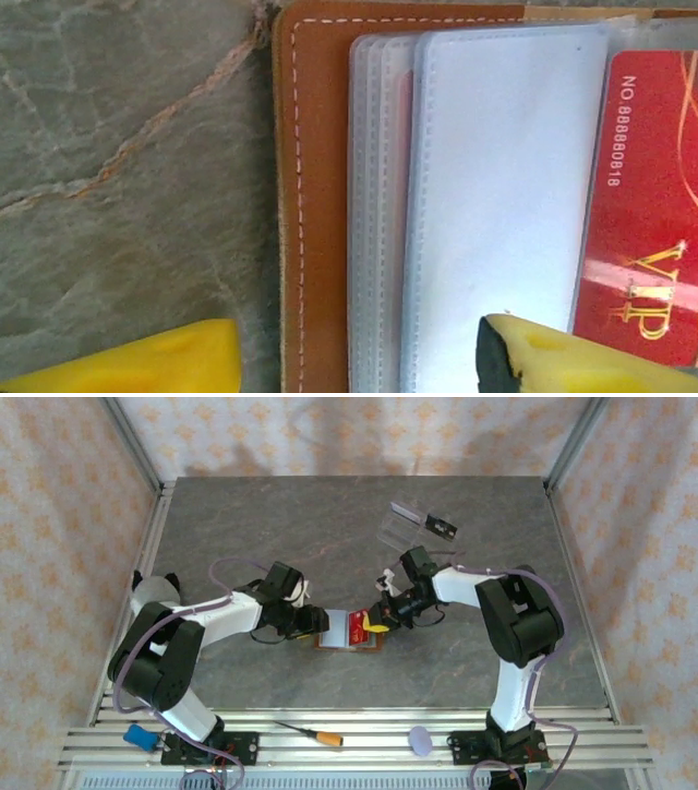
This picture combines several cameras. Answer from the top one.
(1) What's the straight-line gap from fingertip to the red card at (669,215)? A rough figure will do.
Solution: 8 cm
